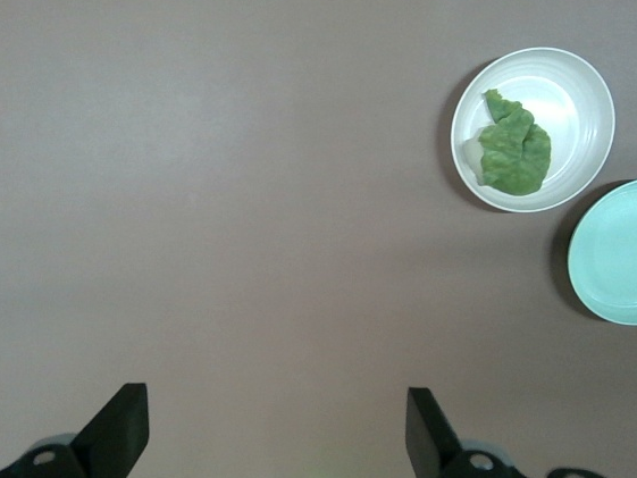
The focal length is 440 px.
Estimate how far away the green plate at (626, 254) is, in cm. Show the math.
Actual span ≈ 18.6 cm
Opposite edges: (615, 187), (615, 323)
Span in the image = 323 − 187 = 136 px
Distance from the camera = focal length × actual span / span in the image = 440 × 18.6 / 136 = 60.2 cm
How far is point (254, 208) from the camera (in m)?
0.59
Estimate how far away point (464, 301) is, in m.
0.61
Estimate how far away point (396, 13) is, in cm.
53.7
